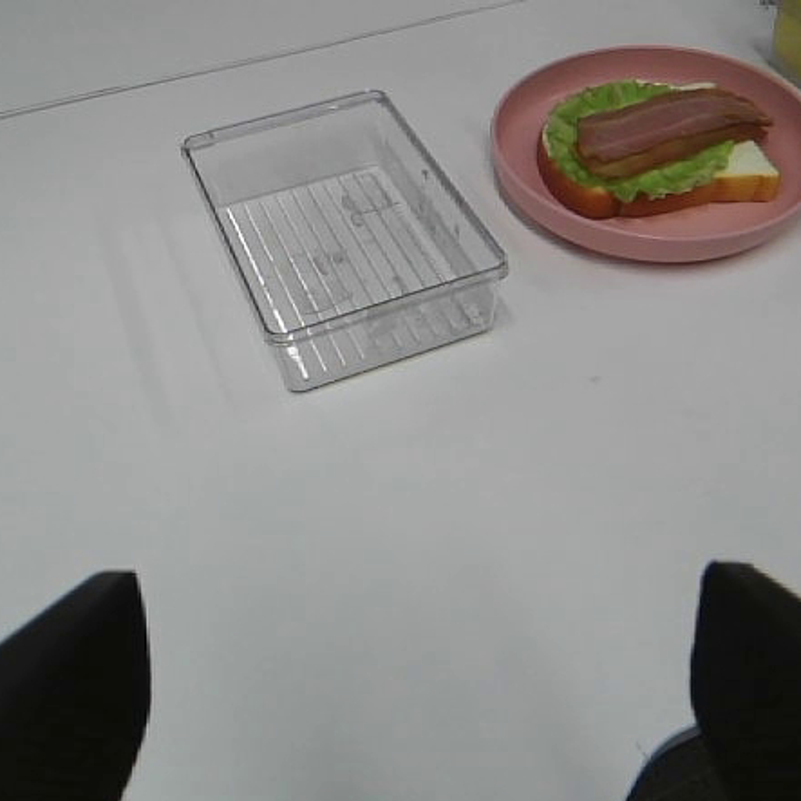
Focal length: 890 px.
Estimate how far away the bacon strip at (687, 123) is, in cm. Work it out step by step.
Real size ≈ 12.2 cm
Endpoints: (578, 154), (754, 105)
Size in pixels = sqrt((754 - 578)^2 + (154 - 105)^2) = 183 px
Distance = focal length * real size / size in pixels = 890 * 12.2 / 183 = 59.3 cm
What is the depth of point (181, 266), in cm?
54.3
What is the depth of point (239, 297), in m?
0.52
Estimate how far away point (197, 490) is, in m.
0.43
